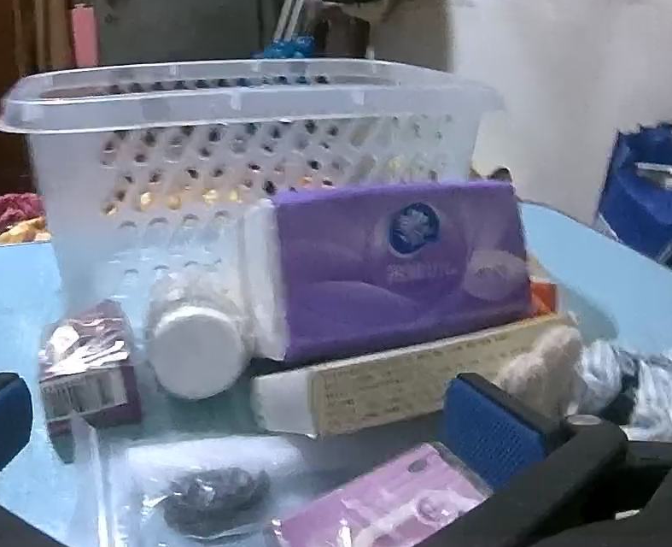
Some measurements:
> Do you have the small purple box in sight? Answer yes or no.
Yes.
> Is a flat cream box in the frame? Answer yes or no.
Yes.
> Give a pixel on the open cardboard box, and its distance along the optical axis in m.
I don't see an open cardboard box.
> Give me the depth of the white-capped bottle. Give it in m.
Approximately 0.257 m.
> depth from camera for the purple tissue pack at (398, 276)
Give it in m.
Approximately 0.258 m.
